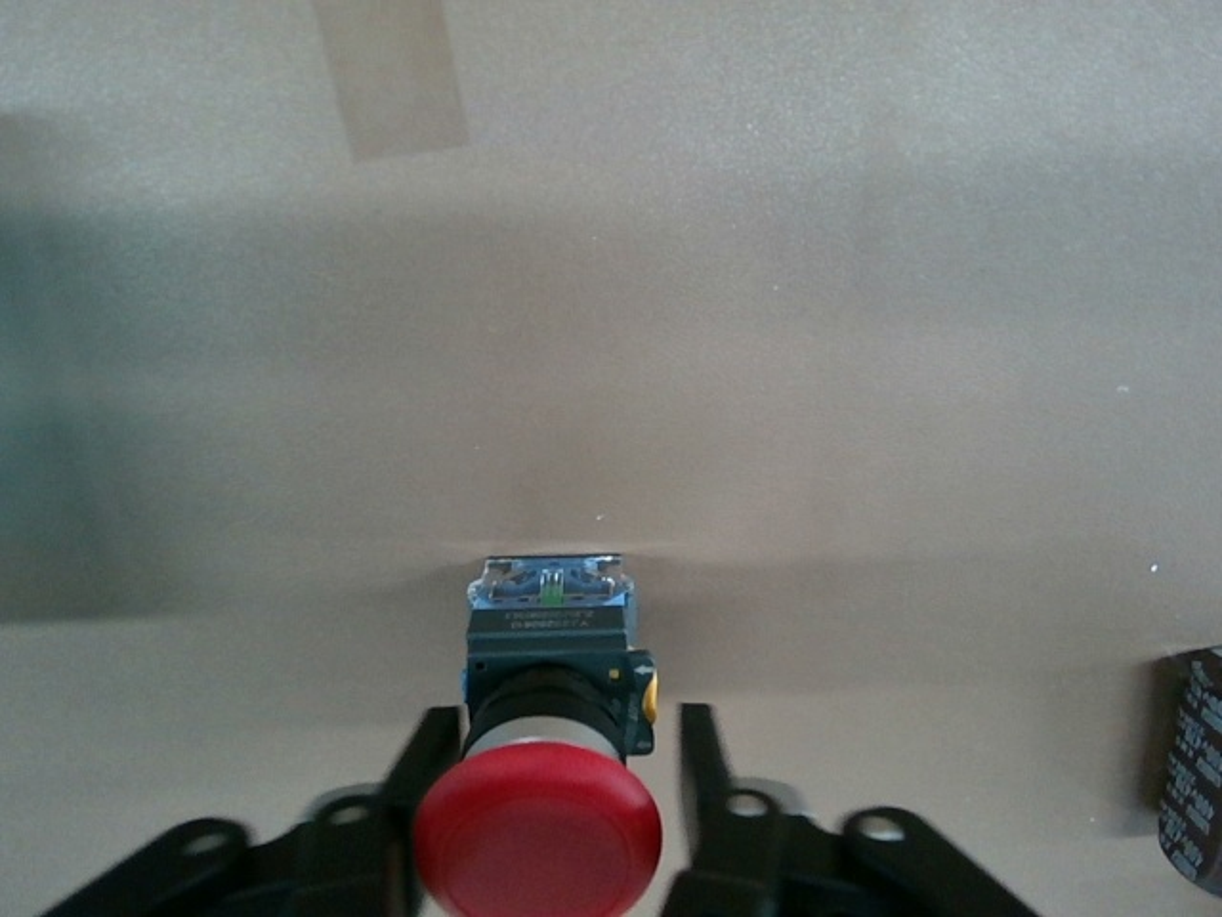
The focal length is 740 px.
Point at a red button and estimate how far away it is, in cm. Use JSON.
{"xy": [531, 830], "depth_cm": 11.7}
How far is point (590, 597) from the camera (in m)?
0.163
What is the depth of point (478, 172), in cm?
15.2
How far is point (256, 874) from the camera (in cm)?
10.8
